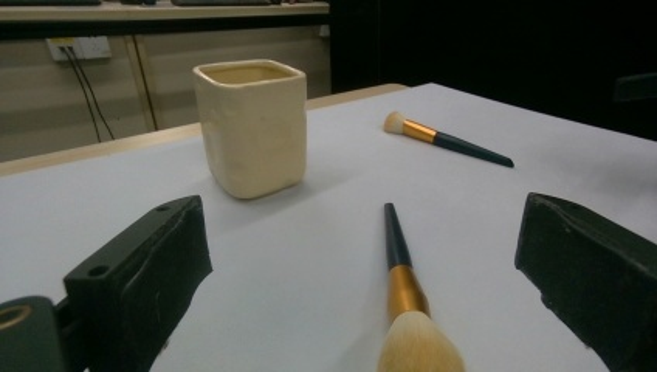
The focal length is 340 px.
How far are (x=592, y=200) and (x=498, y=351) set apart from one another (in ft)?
0.768

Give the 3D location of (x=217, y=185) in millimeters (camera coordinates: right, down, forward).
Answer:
(-111, -1, 337)

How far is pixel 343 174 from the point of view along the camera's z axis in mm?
363

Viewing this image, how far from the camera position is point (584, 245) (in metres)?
0.069

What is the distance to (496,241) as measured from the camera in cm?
27.8

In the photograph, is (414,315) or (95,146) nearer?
(414,315)

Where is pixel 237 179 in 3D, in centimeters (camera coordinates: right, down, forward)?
(-8.0, -0.6, 29.5)

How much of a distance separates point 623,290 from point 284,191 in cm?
28.8

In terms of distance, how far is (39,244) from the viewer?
0.257 m

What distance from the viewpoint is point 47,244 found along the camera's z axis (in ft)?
0.842

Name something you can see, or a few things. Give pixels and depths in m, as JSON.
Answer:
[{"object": "smaller brush", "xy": [448, 141], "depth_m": 0.422}, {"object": "big makeup brush", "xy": [406, 296], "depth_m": 0.193}, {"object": "cream square cup", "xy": [250, 127], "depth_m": 0.273}]

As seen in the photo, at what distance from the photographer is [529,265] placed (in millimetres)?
85

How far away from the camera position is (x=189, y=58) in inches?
55.89

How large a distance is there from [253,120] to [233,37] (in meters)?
1.426

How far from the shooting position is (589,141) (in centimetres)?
46.1

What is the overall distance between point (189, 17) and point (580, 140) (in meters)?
1.041

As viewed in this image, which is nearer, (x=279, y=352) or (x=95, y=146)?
(x=279, y=352)

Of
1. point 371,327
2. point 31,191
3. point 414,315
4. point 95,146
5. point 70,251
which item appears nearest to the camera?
point 414,315
